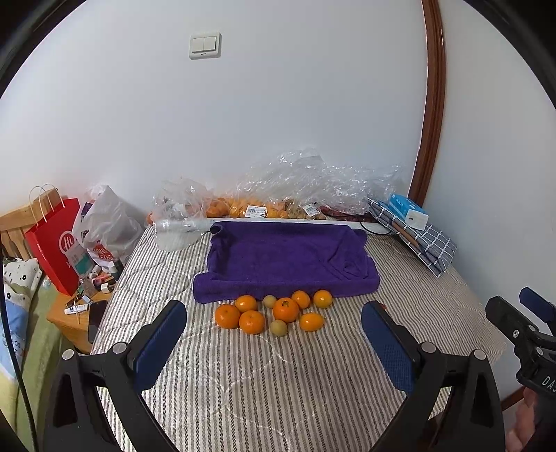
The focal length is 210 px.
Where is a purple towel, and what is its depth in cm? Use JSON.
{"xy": [257, 259], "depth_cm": 46.1}
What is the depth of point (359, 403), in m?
0.220
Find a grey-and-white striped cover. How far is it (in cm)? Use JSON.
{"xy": [228, 389], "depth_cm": 23.8}
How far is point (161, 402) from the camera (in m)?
0.201
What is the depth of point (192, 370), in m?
0.253
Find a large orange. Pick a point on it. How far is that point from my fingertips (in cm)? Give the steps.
Where the fingertips would meet: at (274, 297), depth ≈ 13.1 cm
Large orange: at (286, 309), depth ≈ 32.7 cm
Forward = object depth − fingertip depth = 32.7 − 13.1 = 19.6 cm
Right of the fingertips ≈ 1.9 cm
Down from the fingertips ≈ 7.4 cm
Straight-line distance = √(forward² + right² + down²) = √(19.6² + 1.9² + 7.4²) = 21.0 cm
